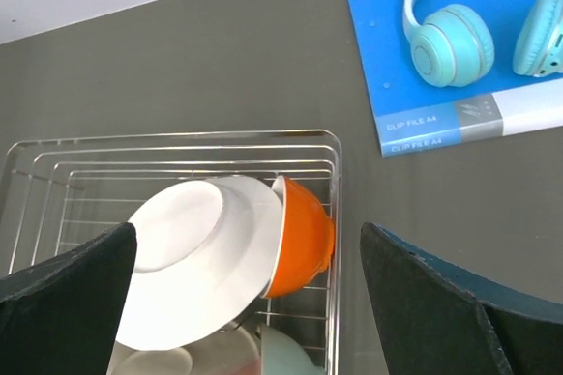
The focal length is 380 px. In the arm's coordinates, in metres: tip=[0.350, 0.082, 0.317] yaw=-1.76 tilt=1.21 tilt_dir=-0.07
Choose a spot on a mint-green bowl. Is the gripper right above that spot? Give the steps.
Mint-green bowl: pixel (286, 374)
Spot straight below the gripper: (321, 274)
Gap right in the image ≈ -0.025 m
Gap up in the image ≈ -0.080 m
Image right, in the arm's axes = (cos(yaw), sin(yaw)) = (cos(-1.76), sin(-1.76)) = (-0.188, -0.982)
Image up, in the arm's axes = (-sin(yaw), cos(yaw)) = (0.982, -0.188)
Move = gap right × image right + gap up × image up = -0.025 × (-0.188, -0.982) + (-0.080) × (0.982, -0.188) = (-0.074, 0.040) m
Goal = tip + move = (0.350, 0.082) + (-0.074, 0.040) = (0.276, 0.122) m
Length of the move = √((-0.074)² + 0.040²) = 0.084 m
Lined up (within 0.02 m)? 0.084 ≥ 0.02, so no
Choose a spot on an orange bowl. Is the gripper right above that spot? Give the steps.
Orange bowl: pixel (301, 234)
Spot straight below the gripper: (321, 274)
Gap right in the image ≈ -0.009 m
Gap up in the image ≈ 0.030 m
Image right, in the arm's axes = (cos(yaw), sin(yaw)) = (cos(-1.76), sin(-1.76)) = (-0.188, -0.982)
Image up, in the arm's axes = (-sin(yaw), cos(yaw)) = (0.982, -0.188)
Move = gap right × image right + gap up × image up = -0.009 × (-0.188, -0.982) + 0.030 × (0.982, -0.188) = (0.031, 0.003) m
Goal = tip + move = (0.350, 0.082) + (0.031, 0.003) = (0.381, 0.085) m
Length of the move = √(0.031² + 0.003²) = 0.031 m
Lined up (within 0.02 m)? 0.031 ≥ 0.02, so no
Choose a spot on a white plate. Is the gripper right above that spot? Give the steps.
White plate: pixel (194, 258)
Spot straight below the gripper: (321, 274)
Gap right in the image ≈ -0.094 m
Gap up in the image ≈ 0.009 m
Image right, in the arm's axes = (cos(yaw), sin(yaw)) = (cos(-1.76), sin(-1.76)) = (-0.188, -0.982)
Image up, in the arm's axes = (-sin(yaw), cos(yaw)) = (0.982, -0.188)
Move = gap right × image right + gap up × image up = -0.094 × (-0.188, -0.982) + 0.009 × (0.982, -0.188) = (0.027, 0.091) m
Goal = tip + move = (0.350, 0.082) + (0.027, 0.091) = (0.377, 0.173) m
Length of the move = √(0.027² + 0.091²) = 0.095 m
Lined up (within 0.02 m)? 0.095 ≥ 0.02, so no
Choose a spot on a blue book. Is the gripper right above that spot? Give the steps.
Blue book: pixel (390, 52)
Spot straight below the gripper: (321, 274)
Gap right in the image ≈ 0.091 m
Gap up in the image ≈ 0.264 m
Image right, in the arm's axes = (cos(yaw), sin(yaw)) = (cos(-1.76), sin(-1.76)) = (-0.188, -0.982)
Image up, in the arm's axes = (-sin(yaw), cos(yaw)) = (0.982, -0.188)
Move = gap right × image right + gap up × image up = 0.091 × (-0.188, -0.982) + 0.264 × (0.982, -0.188) = (0.242, -0.139) m
Goal = tip + move = (0.350, 0.082) + (0.242, -0.139) = (0.592, -0.057) m
Length of the move = √(0.242² + (-0.139)²) = 0.279 m
Lined up (within 0.02 m)? 0.279 ≥ 0.02, so no
